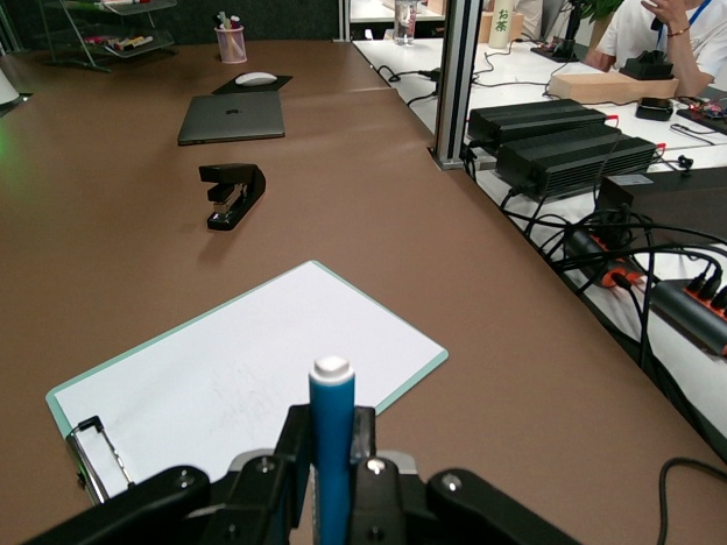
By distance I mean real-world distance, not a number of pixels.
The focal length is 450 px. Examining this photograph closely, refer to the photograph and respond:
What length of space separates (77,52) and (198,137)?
3.128ft

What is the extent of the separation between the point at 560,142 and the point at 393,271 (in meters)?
0.427

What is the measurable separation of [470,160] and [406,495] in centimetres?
77.1

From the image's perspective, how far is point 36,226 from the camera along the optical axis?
642mm

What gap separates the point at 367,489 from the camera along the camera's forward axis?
0.357 ft

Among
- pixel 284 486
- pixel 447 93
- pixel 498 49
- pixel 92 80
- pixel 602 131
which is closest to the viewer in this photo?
pixel 284 486

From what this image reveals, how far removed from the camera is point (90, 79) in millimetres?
1303

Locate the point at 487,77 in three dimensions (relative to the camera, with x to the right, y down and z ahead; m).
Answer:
(0.372, -0.586, 1.346)

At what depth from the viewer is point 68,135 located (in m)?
0.932

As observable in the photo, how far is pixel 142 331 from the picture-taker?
47.1cm

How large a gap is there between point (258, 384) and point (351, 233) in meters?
0.276

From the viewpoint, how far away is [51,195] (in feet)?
2.357

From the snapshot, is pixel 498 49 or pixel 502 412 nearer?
pixel 502 412

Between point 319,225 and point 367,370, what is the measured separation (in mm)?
277

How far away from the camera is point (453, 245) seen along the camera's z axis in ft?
1.973

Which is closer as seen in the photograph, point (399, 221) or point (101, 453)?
point (101, 453)

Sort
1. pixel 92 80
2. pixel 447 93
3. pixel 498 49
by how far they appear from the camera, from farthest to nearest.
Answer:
pixel 498 49 → pixel 92 80 → pixel 447 93

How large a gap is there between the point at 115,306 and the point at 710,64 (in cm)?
152.3

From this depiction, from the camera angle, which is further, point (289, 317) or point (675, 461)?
point (289, 317)

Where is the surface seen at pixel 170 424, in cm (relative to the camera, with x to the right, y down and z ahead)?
(-16.2, 12.8, 37.7)

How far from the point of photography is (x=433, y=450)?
14.21 inches

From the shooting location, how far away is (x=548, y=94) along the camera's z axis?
47.25 inches

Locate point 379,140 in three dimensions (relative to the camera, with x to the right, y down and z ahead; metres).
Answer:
(0.032, -0.267, 0.909)
